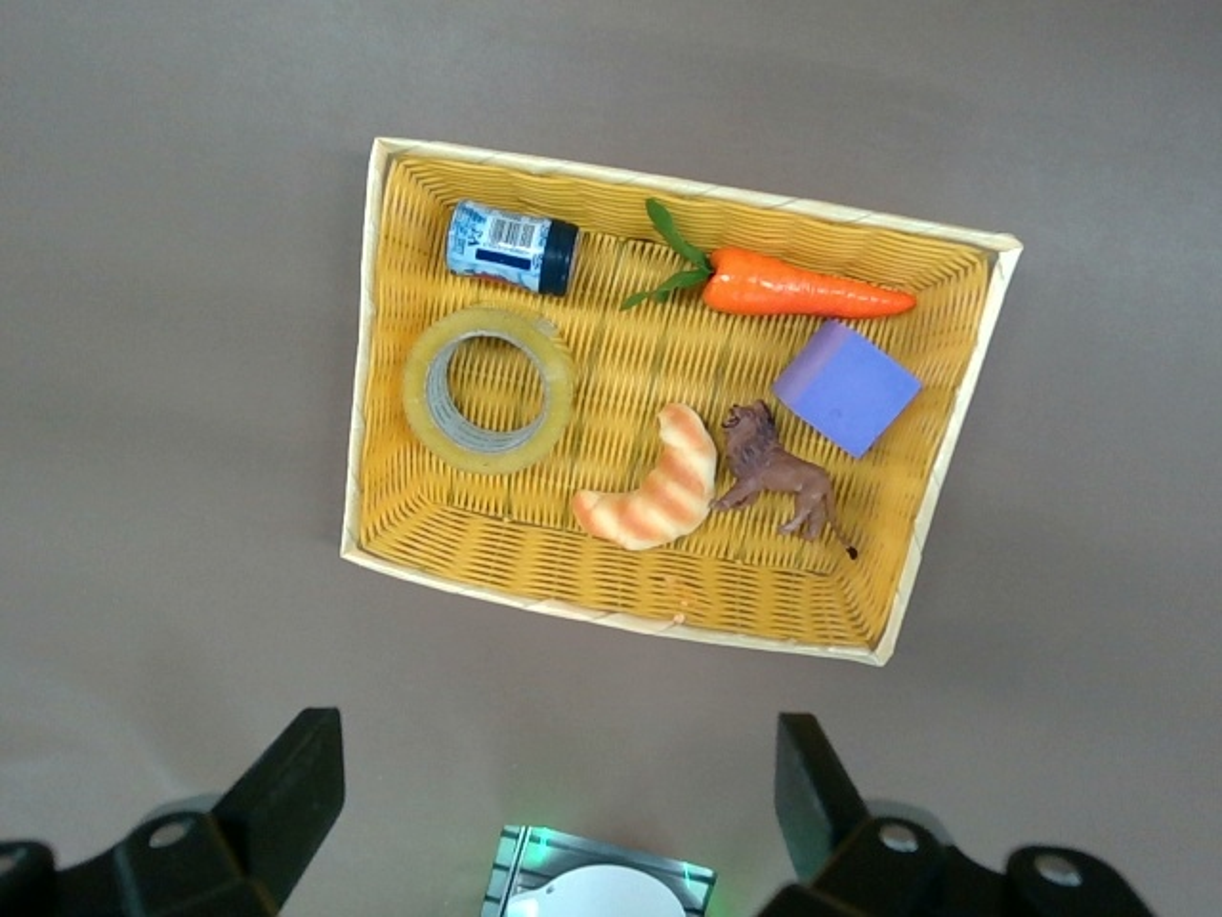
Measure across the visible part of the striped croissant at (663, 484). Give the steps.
Physical span ≈ 10.1 cm
Opposite edges: (607, 539), (710, 439)
Span in pixels = √((710 − 607)² + (539 − 439)²) = 144 px
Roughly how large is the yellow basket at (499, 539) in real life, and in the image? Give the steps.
Physical span ≈ 38.0 cm
Opposite edges: (358, 357), (952, 453)
Span in pixels = √((952 − 358)² + (453 − 357)²) = 602 px
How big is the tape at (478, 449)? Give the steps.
Physical span ≈ 11.0 cm
Opposite edges: (403, 390), (571, 390)
Span in pixels = 571 − 403 = 168 px
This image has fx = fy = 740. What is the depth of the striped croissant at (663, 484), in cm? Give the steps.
Depth = focal length × physical span / span in pixels = 740 × 10.1 / 144 = 51.9 cm
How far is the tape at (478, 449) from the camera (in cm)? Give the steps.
Depth = focal length × physical span / span in pixels = 740 × 11.0 / 168 = 48.5 cm
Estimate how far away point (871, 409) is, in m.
0.46
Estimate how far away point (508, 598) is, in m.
0.51
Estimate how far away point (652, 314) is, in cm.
51.0
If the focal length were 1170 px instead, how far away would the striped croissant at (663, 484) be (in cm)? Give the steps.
Depth = focal length × physical span / span in pixels = 1170 × 10.1 / 144 = 82.1 cm
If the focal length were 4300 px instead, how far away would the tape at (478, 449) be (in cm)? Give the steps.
Depth = focal length × physical span / span in pixels = 4300 × 11.0 / 168 = 281.5 cm
